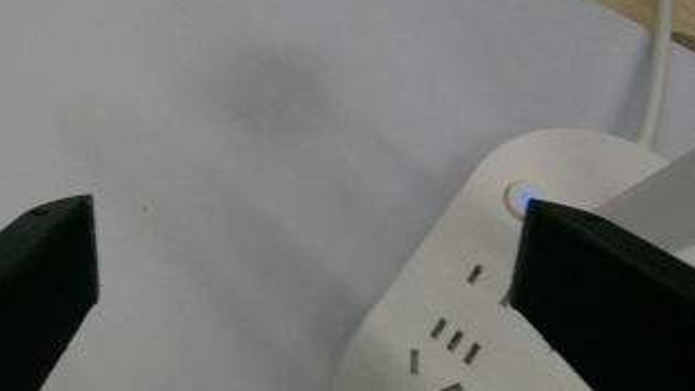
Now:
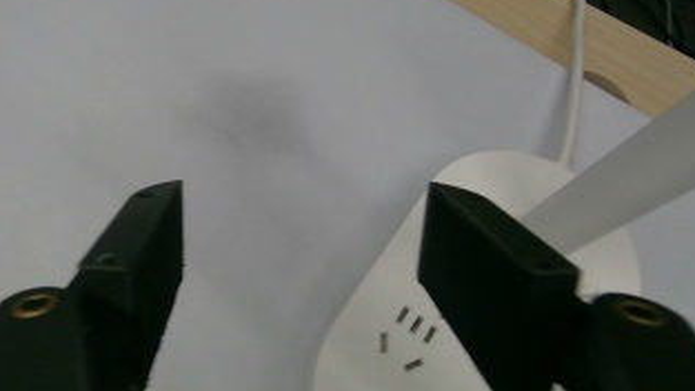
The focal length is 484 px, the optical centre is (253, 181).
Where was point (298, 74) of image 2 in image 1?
[323, 43]
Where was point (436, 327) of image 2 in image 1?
[479, 345]
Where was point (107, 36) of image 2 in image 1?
[112, 7]
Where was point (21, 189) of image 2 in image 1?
[15, 176]
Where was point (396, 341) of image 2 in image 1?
[429, 360]
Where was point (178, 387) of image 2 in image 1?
out of view
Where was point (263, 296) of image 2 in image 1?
[276, 298]
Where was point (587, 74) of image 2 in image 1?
[675, 35]
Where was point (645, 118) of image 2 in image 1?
out of view
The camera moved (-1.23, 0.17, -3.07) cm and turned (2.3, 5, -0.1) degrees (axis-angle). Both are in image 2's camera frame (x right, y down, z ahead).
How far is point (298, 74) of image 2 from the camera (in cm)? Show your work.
Match in image 1: (323, 43)
Lens distortion: small
With the camera's turn undone = (323, 43) rotated by (-2.3, -5, 0.1) degrees = (280, 65)
Shift in x = 280 - 298 = -18 px
Pixels from centre = 280 - 253 = 27 px
Depth = (focal length * move right - pixels from centre * move ahead) / shift = (484 * (-1.23) - 27 * (-3.07)) / (-18) = (-595.32 - (-82.89)) / (-18) = -512.43 / (-18) = 28.5 cm
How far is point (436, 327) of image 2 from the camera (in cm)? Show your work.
Match in image 1: (479, 345)
Lens distortion: small
With the camera's turn undone = (479, 345) rotated by (-2.3, -5, 0.1) degrees = (432, 361)
Shift in y = 361 - 327 = 34 px
Pixels from centre = 361 - 181 = 180 px
Depth = (focal length * move down - pixels from centre * move ahead) / shift = (484 * 0.17 - 180 * (-3.07)) / 34 = (82.28 - (-552.6)) / 34 = 634.88 / 34 = 18.7 cm
